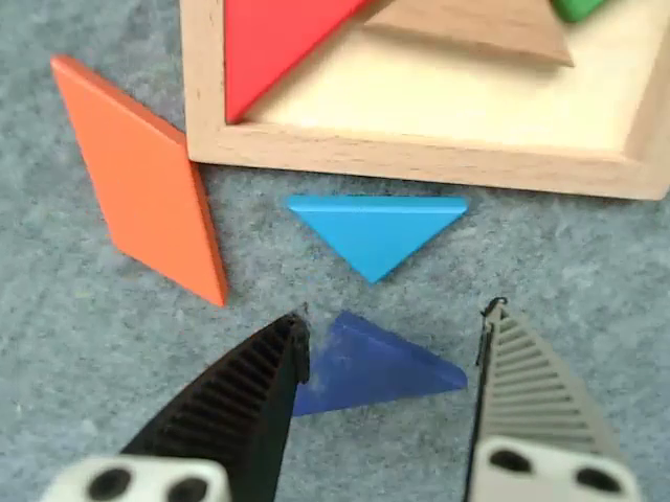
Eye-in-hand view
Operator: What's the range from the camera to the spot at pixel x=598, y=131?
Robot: 12.1 cm
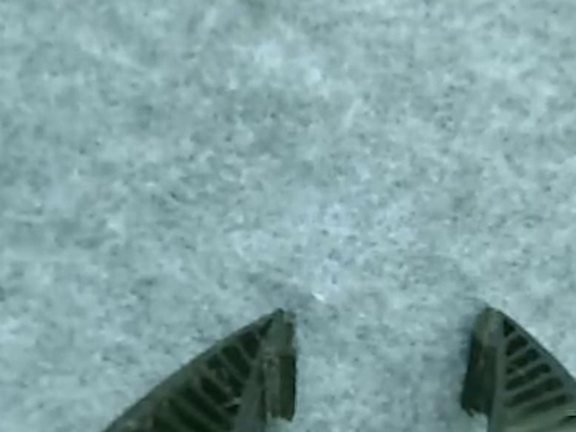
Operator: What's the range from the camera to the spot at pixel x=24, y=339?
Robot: 11.8 cm
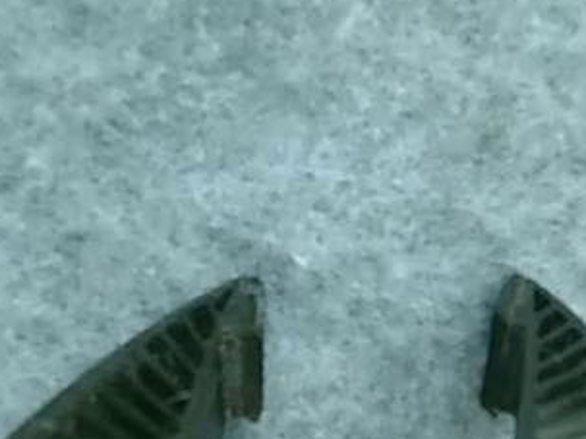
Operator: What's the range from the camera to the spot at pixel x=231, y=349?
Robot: 10.3 cm
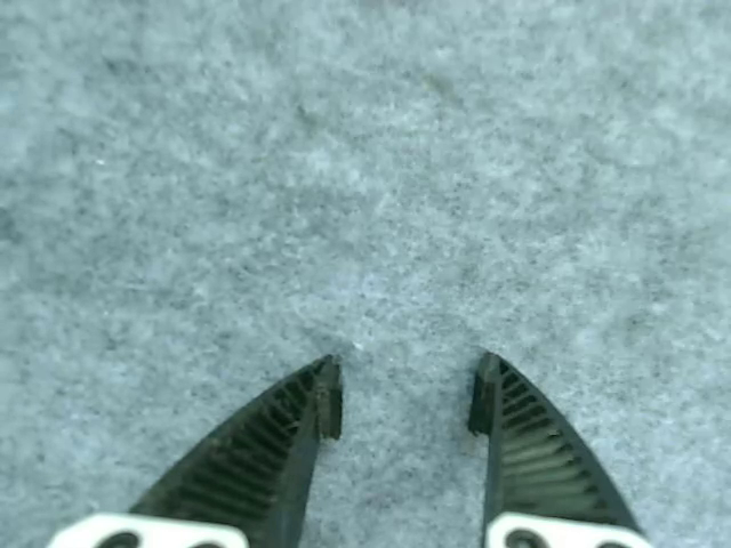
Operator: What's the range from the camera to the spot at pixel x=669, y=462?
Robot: 12.8 cm
